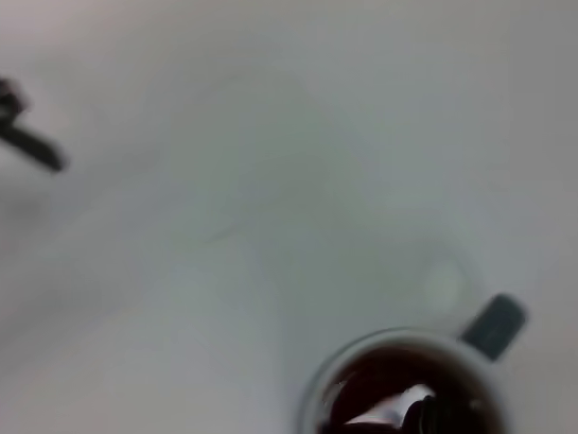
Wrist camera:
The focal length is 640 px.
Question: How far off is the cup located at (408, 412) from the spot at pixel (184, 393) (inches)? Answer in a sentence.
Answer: I'd say 4.4 inches.

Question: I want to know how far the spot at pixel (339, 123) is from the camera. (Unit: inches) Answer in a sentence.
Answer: It's about 14.4 inches away.

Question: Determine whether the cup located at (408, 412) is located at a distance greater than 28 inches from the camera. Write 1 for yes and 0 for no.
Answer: 0

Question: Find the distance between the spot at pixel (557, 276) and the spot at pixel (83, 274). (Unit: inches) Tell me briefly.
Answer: Just about 9.8 inches.

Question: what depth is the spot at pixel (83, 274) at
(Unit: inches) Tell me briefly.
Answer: About 13.6 inches from the camera.

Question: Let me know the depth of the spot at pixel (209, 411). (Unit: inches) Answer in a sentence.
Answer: It's about 12.5 inches away.

